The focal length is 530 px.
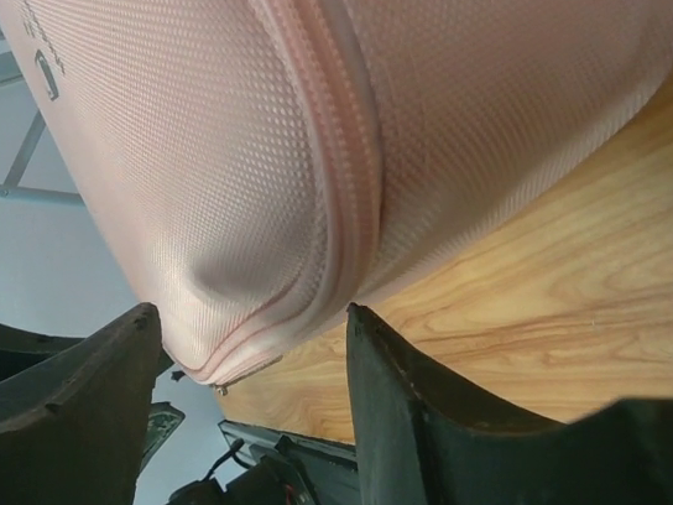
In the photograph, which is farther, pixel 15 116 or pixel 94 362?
pixel 15 116

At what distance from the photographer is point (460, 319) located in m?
0.23

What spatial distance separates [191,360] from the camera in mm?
164

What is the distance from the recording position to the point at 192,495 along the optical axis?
55.9 cm

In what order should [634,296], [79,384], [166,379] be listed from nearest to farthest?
[79,384], [634,296], [166,379]

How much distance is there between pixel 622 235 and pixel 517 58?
8.1cm

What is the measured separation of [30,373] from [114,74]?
0.228ft

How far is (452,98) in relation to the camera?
86mm

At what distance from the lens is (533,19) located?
9.1cm

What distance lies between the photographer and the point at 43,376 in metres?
0.09

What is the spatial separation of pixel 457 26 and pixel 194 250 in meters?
0.08

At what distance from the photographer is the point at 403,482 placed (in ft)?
0.26

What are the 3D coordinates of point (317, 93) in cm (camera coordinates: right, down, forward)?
(-0.3, -2.3, 7.6)

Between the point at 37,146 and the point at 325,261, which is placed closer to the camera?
the point at 325,261

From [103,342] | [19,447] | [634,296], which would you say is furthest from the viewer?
[634,296]

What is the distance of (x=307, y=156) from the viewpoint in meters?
0.08

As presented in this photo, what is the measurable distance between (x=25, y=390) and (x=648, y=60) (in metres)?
0.13

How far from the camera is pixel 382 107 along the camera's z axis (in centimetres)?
8.1

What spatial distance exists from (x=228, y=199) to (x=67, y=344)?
9.65 inches

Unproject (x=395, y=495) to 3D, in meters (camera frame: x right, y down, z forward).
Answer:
(0.009, 0.038, 0.085)

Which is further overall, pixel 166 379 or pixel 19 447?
pixel 166 379

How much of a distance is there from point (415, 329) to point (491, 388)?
0.04 metres

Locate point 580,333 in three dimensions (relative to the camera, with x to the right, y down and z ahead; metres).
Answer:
(0.076, 0.026, 0.178)
